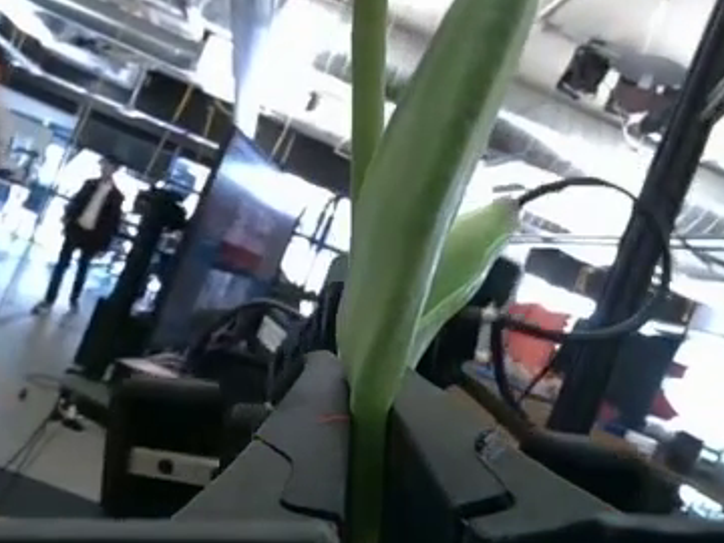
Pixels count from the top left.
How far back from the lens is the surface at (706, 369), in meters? 4.456
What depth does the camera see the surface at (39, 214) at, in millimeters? 5034
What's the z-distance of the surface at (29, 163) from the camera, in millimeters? 5012
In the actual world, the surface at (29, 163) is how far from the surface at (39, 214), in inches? 16.3
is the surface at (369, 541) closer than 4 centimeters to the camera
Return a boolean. false
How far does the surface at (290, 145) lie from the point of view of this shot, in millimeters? 5129
